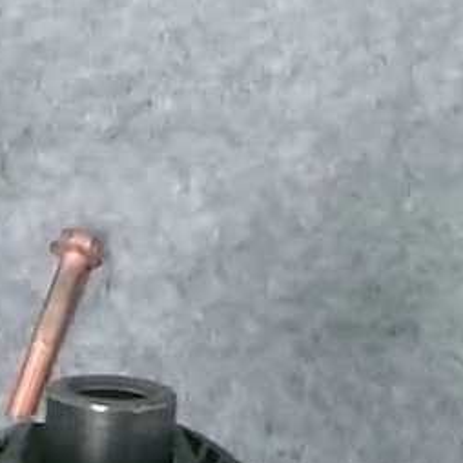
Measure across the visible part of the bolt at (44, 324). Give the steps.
True size ≈ 7.2 cm
Edges: (7, 410), (85, 233)
Size in the image = sqrt((85 - 7)^2 + (410 - 233)^2) = 193 px
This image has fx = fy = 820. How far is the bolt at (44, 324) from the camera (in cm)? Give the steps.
Distance = focal length * true size / size in the image = 820 * 7.2 / 193 = 30.6 cm
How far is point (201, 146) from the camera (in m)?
0.335
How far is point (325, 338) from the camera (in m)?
0.301
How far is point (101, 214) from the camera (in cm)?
32.9
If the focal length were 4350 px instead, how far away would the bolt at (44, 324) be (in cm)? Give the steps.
Distance = focal length * true size / size in the image = 4350 * 7.2 / 193 = 162.3 cm
